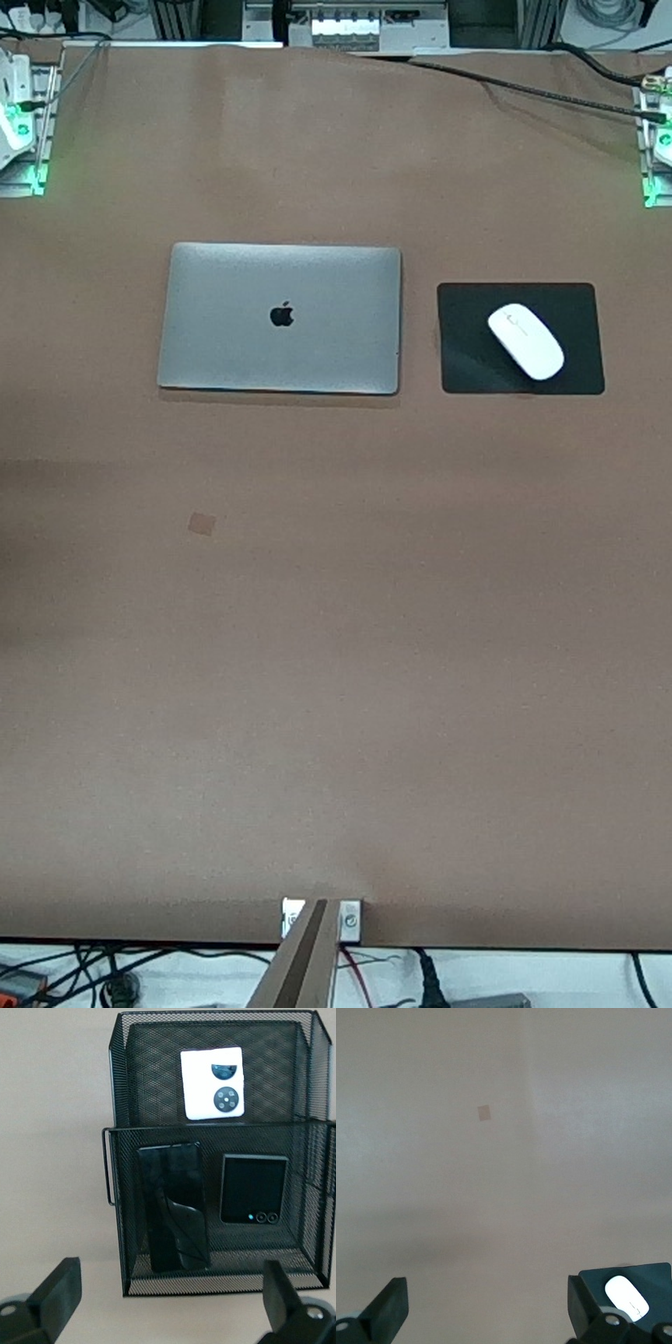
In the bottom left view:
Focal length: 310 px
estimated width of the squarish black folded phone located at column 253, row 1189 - 0.07 meters
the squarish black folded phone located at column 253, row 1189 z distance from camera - 0.36 meters
